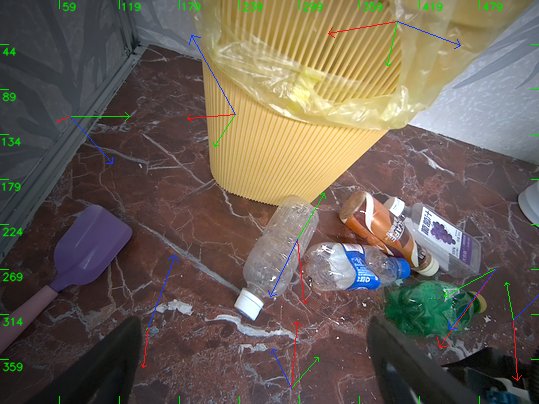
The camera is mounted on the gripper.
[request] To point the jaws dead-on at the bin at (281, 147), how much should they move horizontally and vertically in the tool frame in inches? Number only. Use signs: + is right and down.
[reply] (+1.3, -1.0)
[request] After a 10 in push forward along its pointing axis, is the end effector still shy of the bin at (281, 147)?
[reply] Nope
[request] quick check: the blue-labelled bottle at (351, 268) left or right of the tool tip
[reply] right
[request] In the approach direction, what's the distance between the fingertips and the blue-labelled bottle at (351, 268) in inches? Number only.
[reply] 6.7
